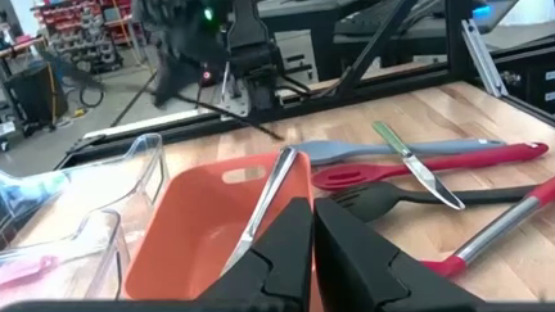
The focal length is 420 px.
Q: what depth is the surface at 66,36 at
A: Approx. 394.6 cm
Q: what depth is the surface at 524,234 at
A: Approx. 34.5 cm
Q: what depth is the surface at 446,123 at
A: Approx. 55.8 cm
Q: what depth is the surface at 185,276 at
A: Approx. 37.2 cm
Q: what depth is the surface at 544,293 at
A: Approx. 29.5 cm
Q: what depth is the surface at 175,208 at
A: Approx. 38.9 cm
